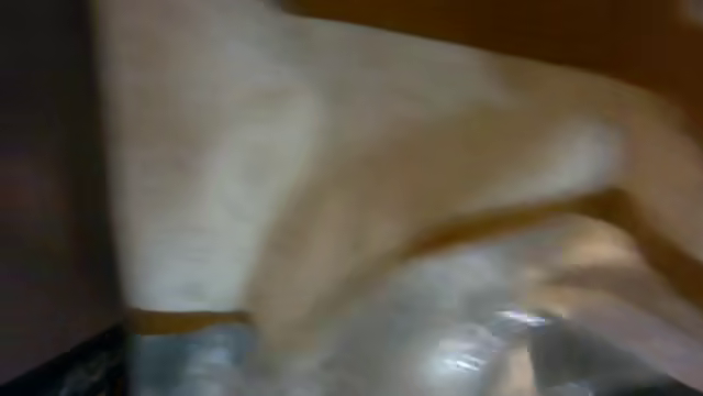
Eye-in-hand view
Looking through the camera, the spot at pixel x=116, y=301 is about 4 in away.
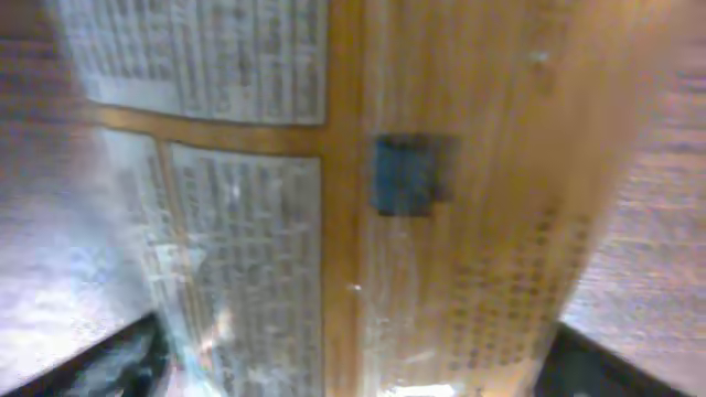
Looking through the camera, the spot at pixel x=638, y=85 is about 3 in away.
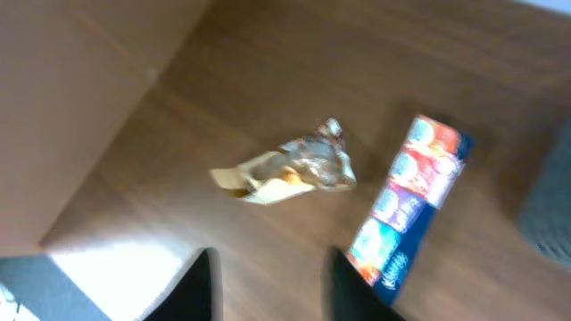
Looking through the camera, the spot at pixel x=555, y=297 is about 14 in away.
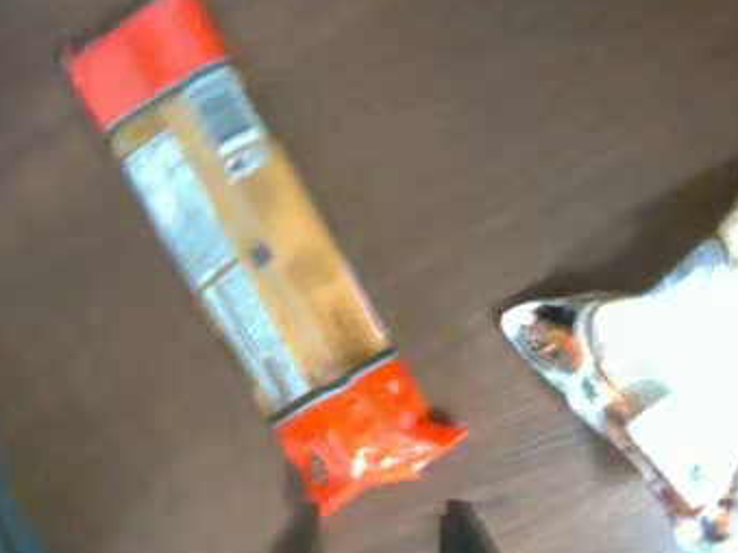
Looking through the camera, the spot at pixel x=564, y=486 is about 15 in away.
